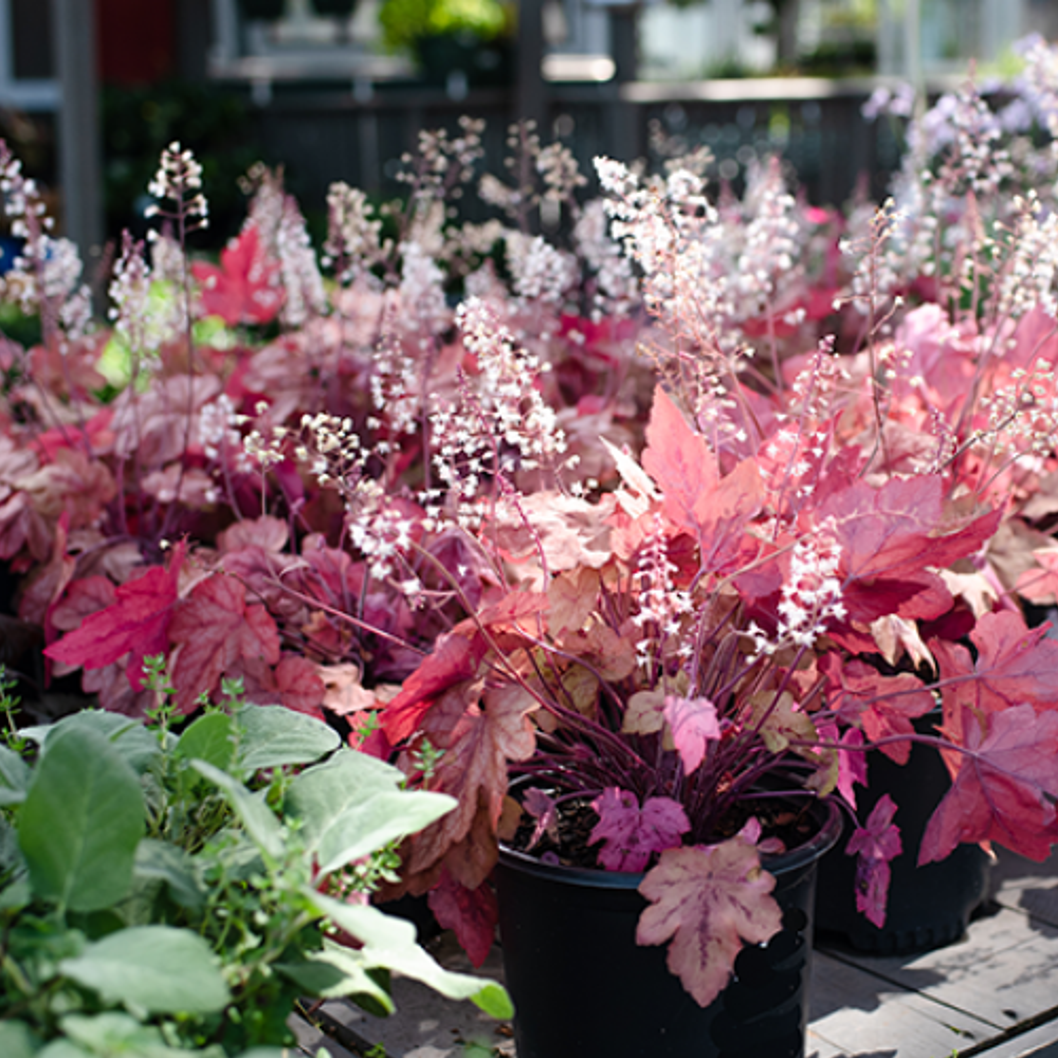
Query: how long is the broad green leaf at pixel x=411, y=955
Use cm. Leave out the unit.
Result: 9.4
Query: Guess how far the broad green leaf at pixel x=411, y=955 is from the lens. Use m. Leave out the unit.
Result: 0.927
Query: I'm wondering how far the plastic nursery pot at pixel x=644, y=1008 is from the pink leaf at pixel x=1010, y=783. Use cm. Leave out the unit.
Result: 20.9
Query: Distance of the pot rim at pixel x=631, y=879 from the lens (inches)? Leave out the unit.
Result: 41.4
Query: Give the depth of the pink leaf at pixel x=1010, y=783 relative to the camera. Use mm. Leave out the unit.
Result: 1096
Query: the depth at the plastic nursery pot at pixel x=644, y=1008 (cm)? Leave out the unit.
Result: 107.6
